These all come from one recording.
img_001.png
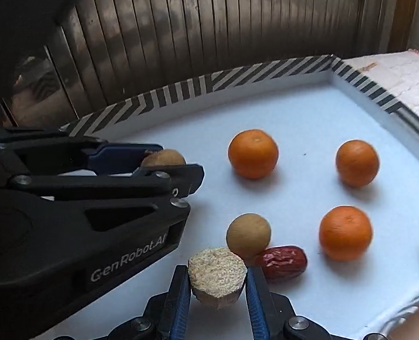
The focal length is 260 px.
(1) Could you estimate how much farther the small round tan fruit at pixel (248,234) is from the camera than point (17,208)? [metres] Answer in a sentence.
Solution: Compared with point (17,208), the small round tan fruit at pixel (248,234) is farther from the lens by 0.079 meters.
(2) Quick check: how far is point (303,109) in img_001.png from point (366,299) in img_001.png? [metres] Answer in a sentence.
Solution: Going straight from point (303,109) in img_001.png to point (366,299) in img_001.png covers 0.175 meters.
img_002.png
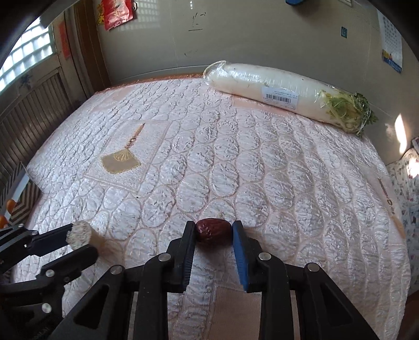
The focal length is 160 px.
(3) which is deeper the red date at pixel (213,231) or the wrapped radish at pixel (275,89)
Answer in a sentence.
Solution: Between the red date at pixel (213,231) and the wrapped radish at pixel (275,89), the more distant from the lens is the wrapped radish.
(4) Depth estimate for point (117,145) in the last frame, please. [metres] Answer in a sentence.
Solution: The camera sees point (117,145) in the last frame at a depth of 0.204 meters.
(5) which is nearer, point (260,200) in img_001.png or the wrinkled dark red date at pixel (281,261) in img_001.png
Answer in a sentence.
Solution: Comparing point (260,200) in img_001.png with the wrinkled dark red date at pixel (281,261) in img_001.png, the nearer to the camera is the wrinkled dark red date at pixel (281,261) in img_001.png.
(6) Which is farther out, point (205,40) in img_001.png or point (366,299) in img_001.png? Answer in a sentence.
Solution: Between point (205,40) in img_001.png and point (366,299) in img_001.png, the greater distance from the camera belongs to point (205,40) in img_001.png.
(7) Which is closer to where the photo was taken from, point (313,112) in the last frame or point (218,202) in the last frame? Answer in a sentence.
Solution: Between point (313,112) in the last frame and point (218,202) in the last frame, the one more in the foreground is point (218,202) in the last frame.
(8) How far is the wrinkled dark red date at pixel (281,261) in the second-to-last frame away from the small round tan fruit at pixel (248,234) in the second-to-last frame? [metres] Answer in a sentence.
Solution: Taking depth into account, the wrinkled dark red date at pixel (281,261) in the second-to-last frame and the small round tan fruit at pixel (248,234) in the second-to-last frame are 0.023 meters apart.
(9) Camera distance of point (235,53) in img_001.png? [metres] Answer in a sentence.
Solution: In camera coordinates, point (235,53) in img_001.png has a depth of 0.381 meters.
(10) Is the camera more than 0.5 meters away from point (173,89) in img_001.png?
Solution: no
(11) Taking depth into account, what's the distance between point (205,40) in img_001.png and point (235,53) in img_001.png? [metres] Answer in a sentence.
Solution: The vector from point (205,40) in img_001.png to point (235,53) in img_001.png has a length of 0.060 meters.
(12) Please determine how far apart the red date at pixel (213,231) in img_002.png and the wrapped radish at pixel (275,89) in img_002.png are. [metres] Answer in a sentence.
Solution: From the red date at pixel (213,231) in img_002.png to the wrapped radish at pixel (275,89) in img_002.png it is 0.226 meters.
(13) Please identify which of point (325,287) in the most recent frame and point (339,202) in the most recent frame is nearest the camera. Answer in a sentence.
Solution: When point (325,287) in the most recent frame and point (339,202) in the most recent frame are compared by distance to the camera, the closer is point (325,287) in the most recent frame.
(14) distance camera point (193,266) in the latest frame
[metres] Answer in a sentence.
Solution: Point (193,266) in the latest frame lies at roughly 0.110 meters from the camera.
